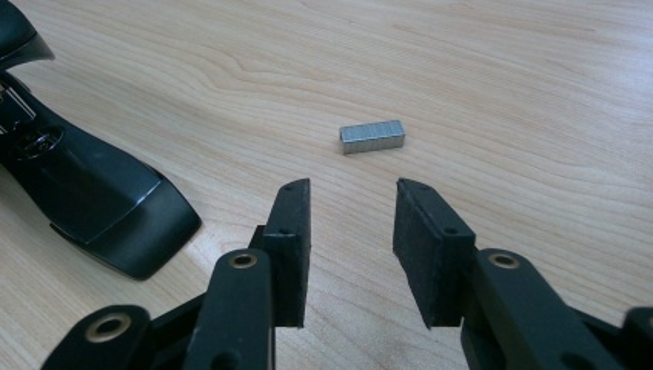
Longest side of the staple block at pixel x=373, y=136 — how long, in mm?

35 mm

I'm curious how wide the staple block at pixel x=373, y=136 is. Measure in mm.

15 mm

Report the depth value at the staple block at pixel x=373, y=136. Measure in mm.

183 mm

